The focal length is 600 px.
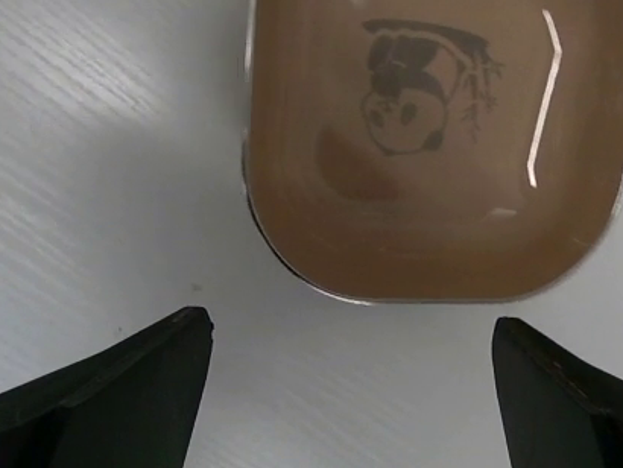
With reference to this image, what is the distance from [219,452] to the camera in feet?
0.81

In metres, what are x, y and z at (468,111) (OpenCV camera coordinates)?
(0.061, -0.047, 0.228)

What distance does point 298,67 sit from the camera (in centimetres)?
20.9

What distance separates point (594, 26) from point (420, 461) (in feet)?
0.64

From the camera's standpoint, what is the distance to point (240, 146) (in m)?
0.22

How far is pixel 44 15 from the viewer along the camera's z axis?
0.20 m

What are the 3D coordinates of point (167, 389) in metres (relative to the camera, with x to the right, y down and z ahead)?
(-0.029, 0.032, 0.125)

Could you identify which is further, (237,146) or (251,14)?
(237,146)

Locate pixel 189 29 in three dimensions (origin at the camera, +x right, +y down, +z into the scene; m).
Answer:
(-0.040, -0.068, 0.206)

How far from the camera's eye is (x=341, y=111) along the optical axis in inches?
8.61

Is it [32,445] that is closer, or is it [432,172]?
[32,445]

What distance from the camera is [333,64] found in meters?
0.21

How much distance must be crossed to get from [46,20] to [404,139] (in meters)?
0.13

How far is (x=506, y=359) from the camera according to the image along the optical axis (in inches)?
5.05

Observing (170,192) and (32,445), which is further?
(170,192)

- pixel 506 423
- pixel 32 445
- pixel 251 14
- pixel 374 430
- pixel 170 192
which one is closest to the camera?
pixel 32 445

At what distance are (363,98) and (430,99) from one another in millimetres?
26

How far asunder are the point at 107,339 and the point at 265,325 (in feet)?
0.19

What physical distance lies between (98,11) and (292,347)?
0.14m

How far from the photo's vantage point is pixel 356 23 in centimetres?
21.0

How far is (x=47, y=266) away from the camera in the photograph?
21.7cm

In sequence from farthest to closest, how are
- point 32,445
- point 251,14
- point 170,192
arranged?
point 170,192 → point 251,14 → point 32,445

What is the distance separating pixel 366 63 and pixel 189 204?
0.08m
